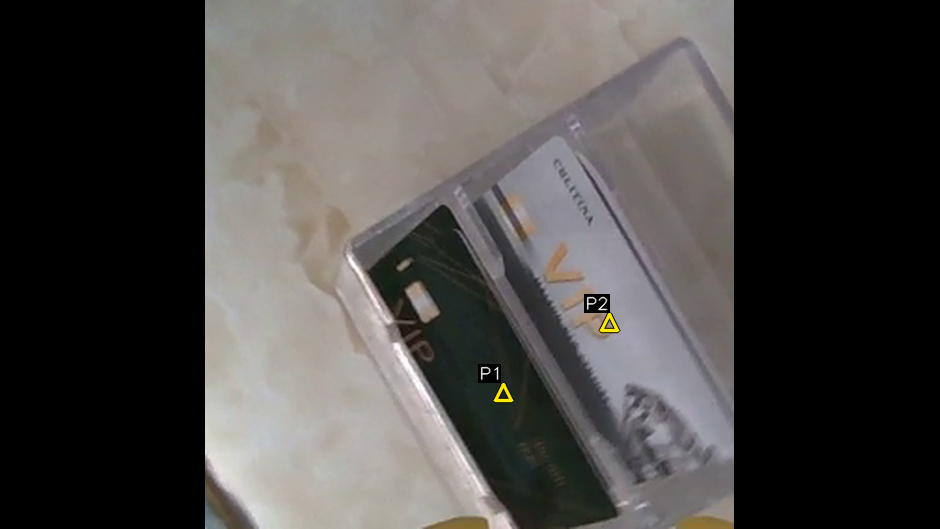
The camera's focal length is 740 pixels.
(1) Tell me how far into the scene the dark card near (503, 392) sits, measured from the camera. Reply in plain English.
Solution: Its depth is about 19.8 cm.
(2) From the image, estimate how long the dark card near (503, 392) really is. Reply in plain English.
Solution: I'd say 9.2 cm.
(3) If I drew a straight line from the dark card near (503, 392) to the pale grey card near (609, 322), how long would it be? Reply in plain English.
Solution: approx 3.5 cm
